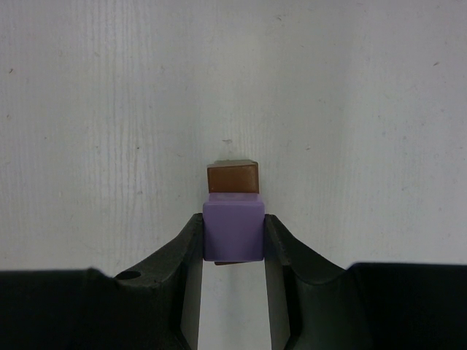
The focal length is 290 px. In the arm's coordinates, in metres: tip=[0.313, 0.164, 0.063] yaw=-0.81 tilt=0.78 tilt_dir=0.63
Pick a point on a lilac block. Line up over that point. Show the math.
Lilac block: pixel (233, 230)
Spot straight below the gripper: (236, 214)
Error right in the image ≈ -0.002 m
Error up in the image ≈ -0.005 m
Image right, in the arm's axes = (cos(yaw), sin(yaw)) = (cos(-0.81), sin(-0.81)) = (0.689, -0.724)
Image up, in the arm's axes = (-sin(yaw), cos(yaw)) = (0.724, 0.689)
Move = error right * image right + error up * image up = -0.002 * (0.689, -0.724) + (-0.005) * (0.724, 0.689) = (-0.005, -0.002) m
Target = tip + move = (0.313, 0.164) + (-0.005, -0.002) = (0.308, 0.162) m
Distance to move = sqrt((-0.005)^2 + (-0.002)^2) = 0.005 m
Lined up already (within 0.02 m)? 0.005 < 0.02, so yes
